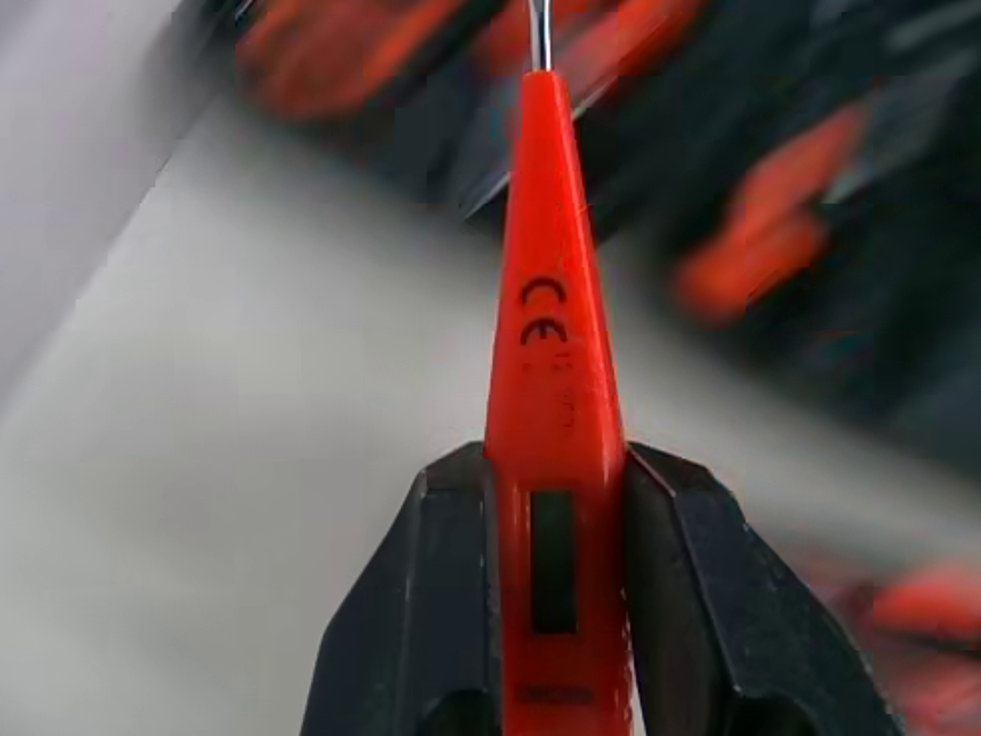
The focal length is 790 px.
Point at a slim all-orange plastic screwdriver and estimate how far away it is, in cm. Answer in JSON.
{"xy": [551, 346], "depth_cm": 9.0}
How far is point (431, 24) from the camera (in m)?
0.210
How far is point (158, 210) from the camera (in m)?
0.210
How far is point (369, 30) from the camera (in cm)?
20.8
